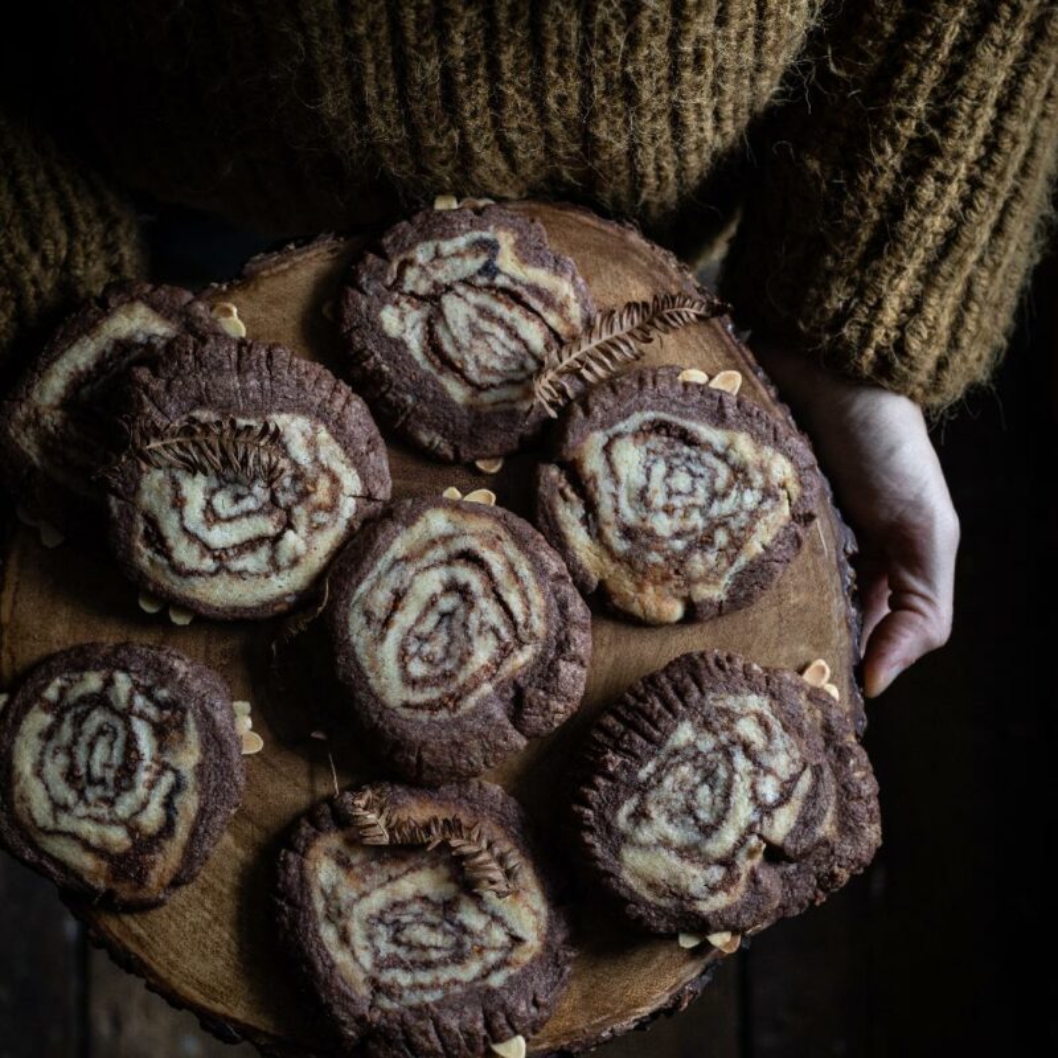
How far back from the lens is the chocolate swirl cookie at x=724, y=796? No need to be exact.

Around 53 cm.

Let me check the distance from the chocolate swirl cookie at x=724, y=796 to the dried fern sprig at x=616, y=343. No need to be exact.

About 13 cm.

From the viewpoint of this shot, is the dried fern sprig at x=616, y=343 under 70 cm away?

yes

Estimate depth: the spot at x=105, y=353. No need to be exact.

55 cm, roughly.

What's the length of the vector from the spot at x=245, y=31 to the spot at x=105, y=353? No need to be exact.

approx 10 cm

